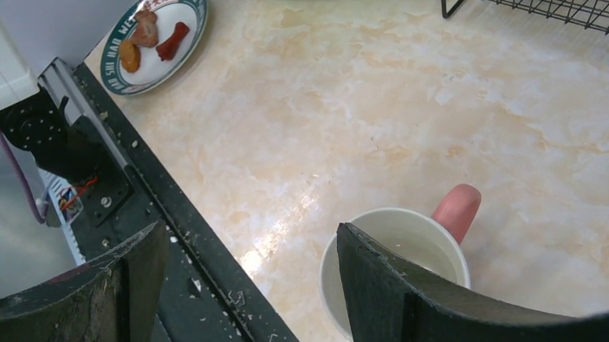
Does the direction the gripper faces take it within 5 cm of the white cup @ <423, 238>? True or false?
false
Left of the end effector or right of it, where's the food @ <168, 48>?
Left!
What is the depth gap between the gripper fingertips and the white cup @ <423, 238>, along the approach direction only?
Around 3.4 cm forward.
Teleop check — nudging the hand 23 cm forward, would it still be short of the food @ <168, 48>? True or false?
true
